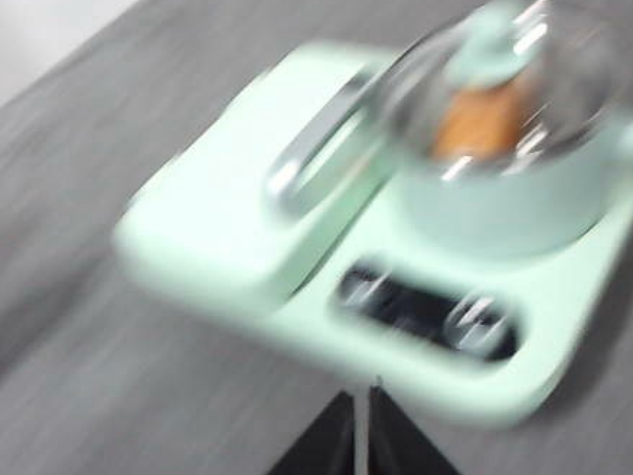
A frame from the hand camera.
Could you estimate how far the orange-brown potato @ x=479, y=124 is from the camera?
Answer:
410 mm
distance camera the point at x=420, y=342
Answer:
404 mm
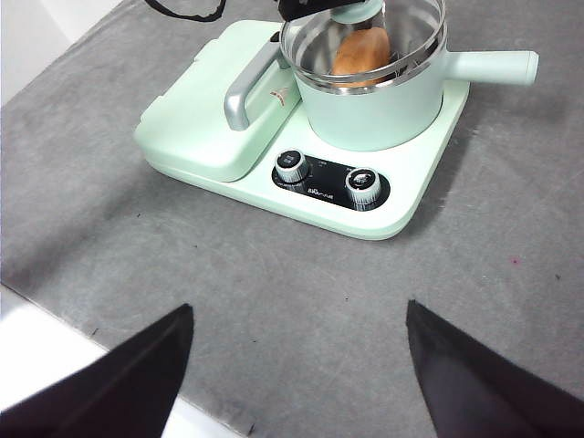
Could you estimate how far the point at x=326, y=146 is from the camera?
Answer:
466 mm
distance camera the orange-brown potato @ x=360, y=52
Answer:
409 mm
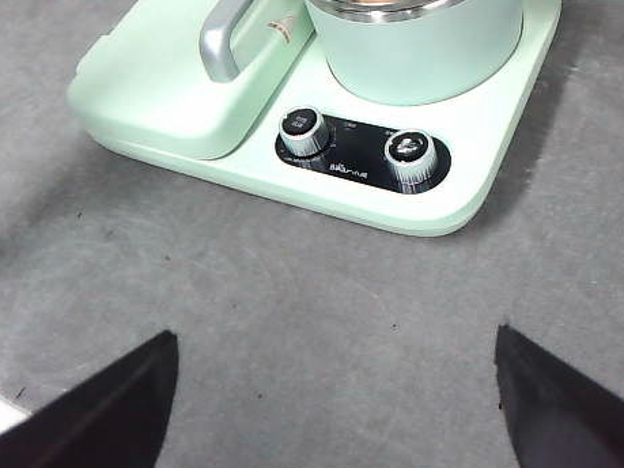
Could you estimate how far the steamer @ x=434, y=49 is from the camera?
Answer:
395 mm
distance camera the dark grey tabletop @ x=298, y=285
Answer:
454 mm
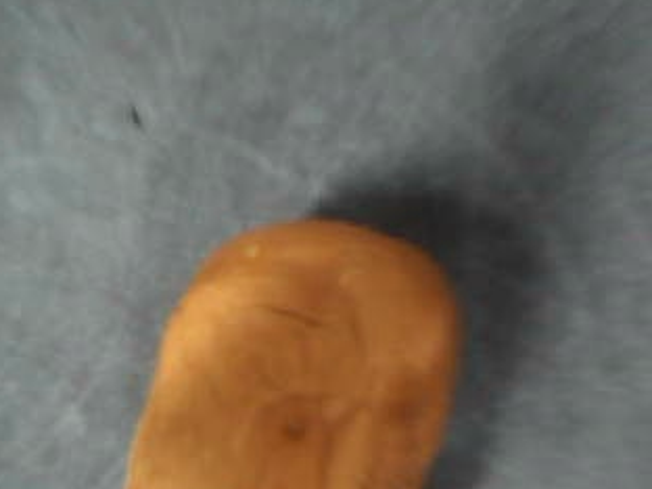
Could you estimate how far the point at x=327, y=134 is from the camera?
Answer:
193 mm
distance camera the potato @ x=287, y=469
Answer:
142 mm
